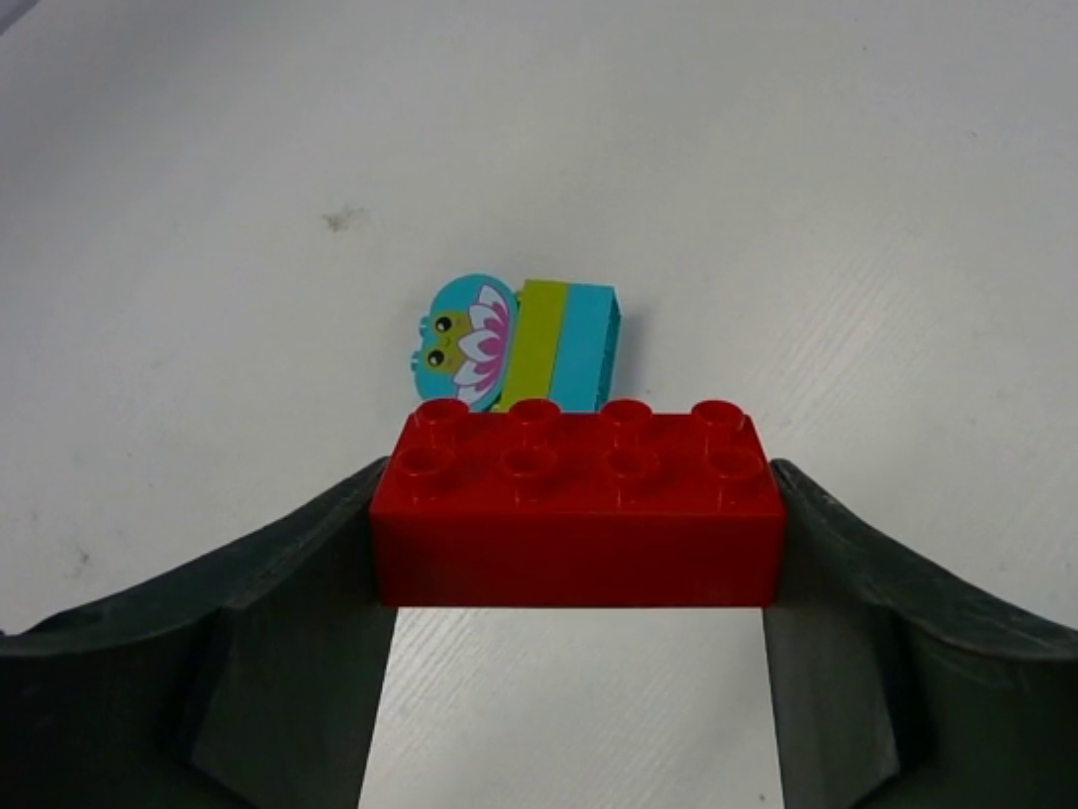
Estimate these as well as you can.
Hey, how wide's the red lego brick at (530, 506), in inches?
The red lego brick at (530, 506): about 1.3 inches.

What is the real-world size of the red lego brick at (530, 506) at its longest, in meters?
0.063 meters end to end.

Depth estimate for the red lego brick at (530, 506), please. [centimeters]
The red lego brick at (530, 506) sits about 11.7 centimeters away.

